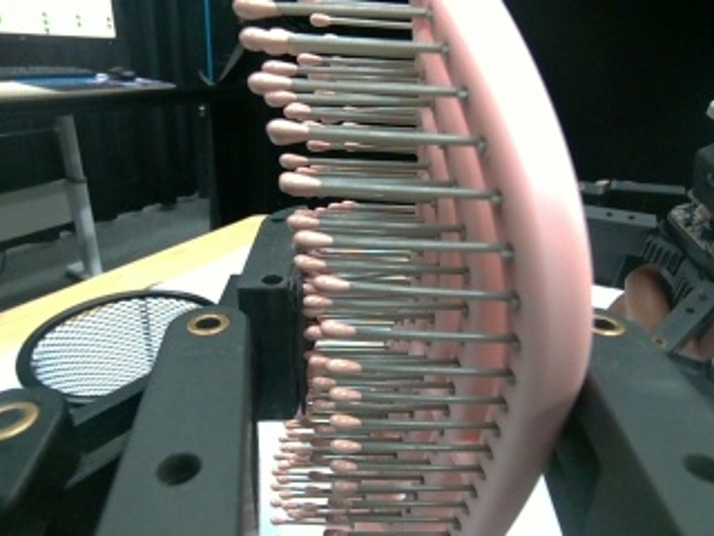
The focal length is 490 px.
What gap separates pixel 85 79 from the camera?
1.370 meters

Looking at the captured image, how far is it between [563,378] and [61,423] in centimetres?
6.5

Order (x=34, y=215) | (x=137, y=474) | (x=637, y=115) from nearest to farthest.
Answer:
(x=137, y=474) → (x=637, y=115) → (x=34, y=215)

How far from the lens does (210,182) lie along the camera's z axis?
152.3cm

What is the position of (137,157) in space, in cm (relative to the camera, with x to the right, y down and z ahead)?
(-104.6, -52.6, 227.1)

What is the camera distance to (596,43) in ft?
3.101

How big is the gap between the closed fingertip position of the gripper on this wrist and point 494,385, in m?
0.043

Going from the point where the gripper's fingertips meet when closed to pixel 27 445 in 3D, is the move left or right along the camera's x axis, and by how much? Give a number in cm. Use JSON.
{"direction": "left", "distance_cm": 4.5}

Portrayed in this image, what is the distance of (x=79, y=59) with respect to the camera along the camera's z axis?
169.0 centimetres

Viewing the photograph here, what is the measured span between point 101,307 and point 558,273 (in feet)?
0.788

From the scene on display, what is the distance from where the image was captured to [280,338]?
84 millimetres

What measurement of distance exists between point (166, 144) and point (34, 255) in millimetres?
798

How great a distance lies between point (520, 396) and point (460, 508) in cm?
3.0

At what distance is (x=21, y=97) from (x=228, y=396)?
1.224 metres

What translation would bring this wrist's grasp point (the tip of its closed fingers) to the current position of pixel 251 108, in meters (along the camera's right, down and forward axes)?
(-0.321, -0.474, 1.311)

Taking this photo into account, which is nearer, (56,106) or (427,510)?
(427,510)

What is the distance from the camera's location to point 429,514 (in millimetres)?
92

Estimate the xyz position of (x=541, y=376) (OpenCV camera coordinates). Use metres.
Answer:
(0.025, 0.015, 0.066)

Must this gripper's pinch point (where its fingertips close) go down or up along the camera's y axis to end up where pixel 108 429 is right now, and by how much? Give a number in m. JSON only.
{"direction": "down", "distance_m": 0.023}

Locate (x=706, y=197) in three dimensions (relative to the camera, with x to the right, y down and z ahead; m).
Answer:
(0.161, -0.033, 0.226)

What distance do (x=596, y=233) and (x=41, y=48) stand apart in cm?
185.4

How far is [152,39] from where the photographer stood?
2.168 m

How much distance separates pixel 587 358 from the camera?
67mm

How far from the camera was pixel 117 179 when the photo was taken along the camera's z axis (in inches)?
87.55

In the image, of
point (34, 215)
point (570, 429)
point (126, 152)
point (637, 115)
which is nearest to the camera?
point (570, 429)

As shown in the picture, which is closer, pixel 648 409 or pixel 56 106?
pixel 648 409
